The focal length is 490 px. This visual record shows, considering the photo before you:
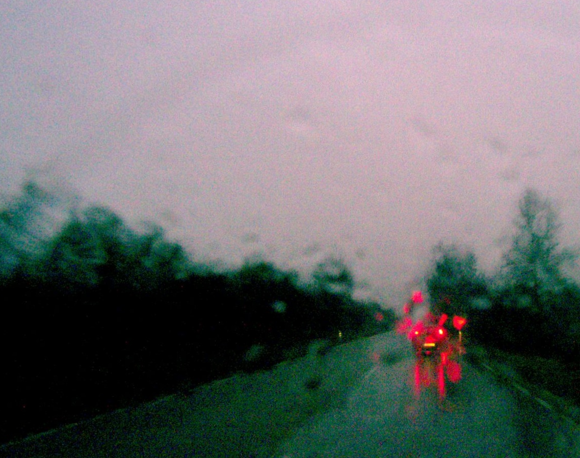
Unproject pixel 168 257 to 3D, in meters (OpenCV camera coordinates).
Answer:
(-5.09, 1.38, 24.02)

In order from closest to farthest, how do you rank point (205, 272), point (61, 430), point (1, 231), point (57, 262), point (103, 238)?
point (61, 430) → point (1, 231) → point (57, 262) → point (103, 238) → point (205, 272)

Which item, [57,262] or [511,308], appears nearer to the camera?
[57,262]

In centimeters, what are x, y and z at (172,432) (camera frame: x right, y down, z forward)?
(-162, 285, 722)

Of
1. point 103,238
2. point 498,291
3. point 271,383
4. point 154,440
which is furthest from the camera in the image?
point 498,291

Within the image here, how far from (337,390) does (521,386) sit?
427 cm

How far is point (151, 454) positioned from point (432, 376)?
17.3 m

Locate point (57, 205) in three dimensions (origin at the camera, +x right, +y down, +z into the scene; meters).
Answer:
(-7.99, -0.62, 20.87)

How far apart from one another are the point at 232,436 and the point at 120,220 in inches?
663

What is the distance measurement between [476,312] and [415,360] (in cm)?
2610

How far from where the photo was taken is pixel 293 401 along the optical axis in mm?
9810

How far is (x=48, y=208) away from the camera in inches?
814

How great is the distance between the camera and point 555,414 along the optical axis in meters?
6.89

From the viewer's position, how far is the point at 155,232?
23560 mm

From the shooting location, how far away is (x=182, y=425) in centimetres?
780

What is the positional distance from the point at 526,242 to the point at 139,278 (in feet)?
71.2

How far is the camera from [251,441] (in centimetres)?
649

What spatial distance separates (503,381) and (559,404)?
362cm

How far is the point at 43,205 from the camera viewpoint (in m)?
20.8

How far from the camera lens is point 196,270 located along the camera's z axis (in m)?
26.4

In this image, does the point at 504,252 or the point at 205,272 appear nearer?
the point at 205,272

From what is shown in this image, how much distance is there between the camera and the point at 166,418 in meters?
8.55
